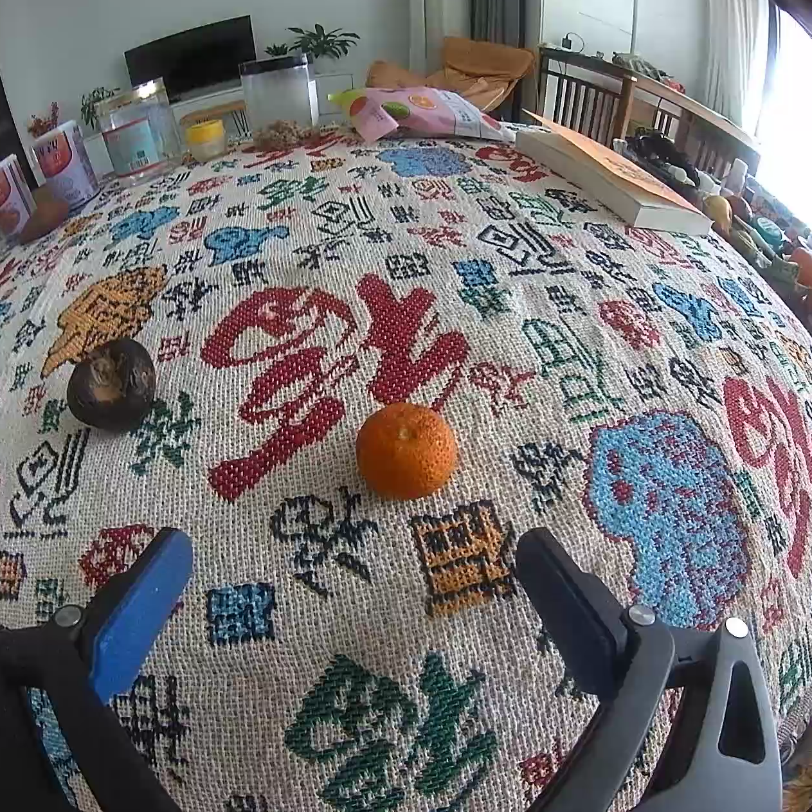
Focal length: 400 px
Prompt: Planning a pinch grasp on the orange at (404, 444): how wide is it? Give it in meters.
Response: ~0.031 meters

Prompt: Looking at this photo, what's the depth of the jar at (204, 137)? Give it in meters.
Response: ~0.353 meters

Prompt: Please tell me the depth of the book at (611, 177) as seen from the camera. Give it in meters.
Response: ~0.249 meters

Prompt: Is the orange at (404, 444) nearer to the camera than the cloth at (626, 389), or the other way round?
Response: the orange

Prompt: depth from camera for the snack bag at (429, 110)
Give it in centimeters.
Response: ~33.3 centimeters

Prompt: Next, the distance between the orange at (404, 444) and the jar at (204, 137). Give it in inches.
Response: ~17.8 inches

